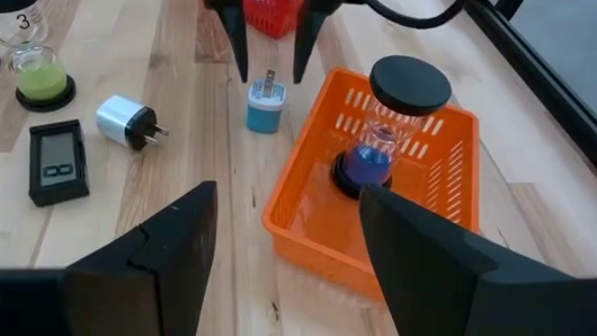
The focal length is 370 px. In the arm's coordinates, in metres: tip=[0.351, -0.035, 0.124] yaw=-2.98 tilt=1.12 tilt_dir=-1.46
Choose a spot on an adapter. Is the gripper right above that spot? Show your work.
Adapter: at (125, 117)
Going straight down, the gripper lands at: (247, 333)
Error right in the image ≈ -0.095 m
Error up in the image ≈ 0.132 m
Image right, in the arm's axes = (cos(yaw), sin(yaw)) = (cos(-2.98), sin(-2.98)) = (-0.987, -0.161)
Image up, in the arm's axes = (-sin(yaw), cos(yaw)) = (0.161, -0.987)
Move = error right × image right + error up × image up = -0.095 × (-0.987, -0.161) + 0.132 × (0.161, -0.987) = (0.115, -0.115) m
Target = tip + move = (0.351, -0.035) + (0.115, -0.115) = (0.466, -0.150) m
Length of the move = √(0.115² + (-0.115)²) = 0.163 m
Lined up (within 0.02 m)? 0.163 ≥ 0.02, so no
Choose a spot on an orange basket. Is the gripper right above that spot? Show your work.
Orange basket: at (311, 217)
Going straight down, the gripper lands at: (247, 333)
Error right in the image ≈ 0.044 m
Error up in the image ≈ 0.077 m
Image right, in the arm's axes = (cos(yaw), sin(yaw)) = (cos(-2.98), sin(-2.98)) = (-0.987, -0.161)
Image up, in the arm's axes = (-sin(yaw), cos(yaw)) = (0.161, -0.987)
Move = error right × image right + error up × image up = 0.044 × (-0.987, -0.161) + 0.077 × (0.161, -0.987) = (-0.031, -0.083) m
Target = tip + move = (0.351, -0.035) + (-0.031, -0.083) = (0.320, -0.118) m
Length of the move = √((-0.031)² + (-0.083)²) = 0.089 m
Lined up (within 0.02 m)? 0.089 ≥ 0.02, so no
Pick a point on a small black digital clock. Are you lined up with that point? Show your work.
Small black digital clock: at (58, 160)
Going straight down, the gripper lands at: (247, 333)
Error right in the image ≈ -0.138 m
Error up in the image ≈ 0.104 m
Image right, in the arm's axes = (cos(yaw), sin(yaw)) = (cos(-2.98), sin(-2.98)) = (-0.987, -0.161)
Image up, in the arm's axes = (-sin(yaw), cos(yaw)) = (0.161, -0.987)
Move = error right × image right + error up × image up = -0.138 × (-0.987, -0.161) + 0.104 × (0.161, -0.987) = (0.153, -0.080) m
Target = tip + move = (0.351, -0.035) + (0.153, -0.080) = (0.504, -0.115) m
Length of the move = √(0.153² + (-0.080)²) = 0.173 m
Lined up (within 0.02 m)? 0.173 ≥ 0.02, so no
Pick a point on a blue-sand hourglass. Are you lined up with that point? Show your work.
Blue-sand hourglass: at (410, 87)
Going straight down, the gripper lands at: (247, 333)
Error right in the image ≈ 0.081 m
Error up in the image ≈ 0.102 m
Image right, in the arm's axes = (cos(yaw), sin(yaw)) = (cos(-2.98), sin(-2.98)) = (-0.987, -0.161)
Image up, in the arm's axes = (-sin(yaw), cos(yaw)) = (0.161, -0.987)
Move = error right × image right + error up × image up = 0.081 × (-0.987, -0.161) + 0.102 × (0.161, -0.987) = (-0.064, -0.114) m
Target = tip + move = (0.351, -0.035) + (-0.064, -0.114) = (0.287, -0.149) m
Length of the move = √((-0.064)² + (-0.114)²) = 0.131 m
Lined up (within 0.02 m)? 0.131 ≥ 0.02, so no
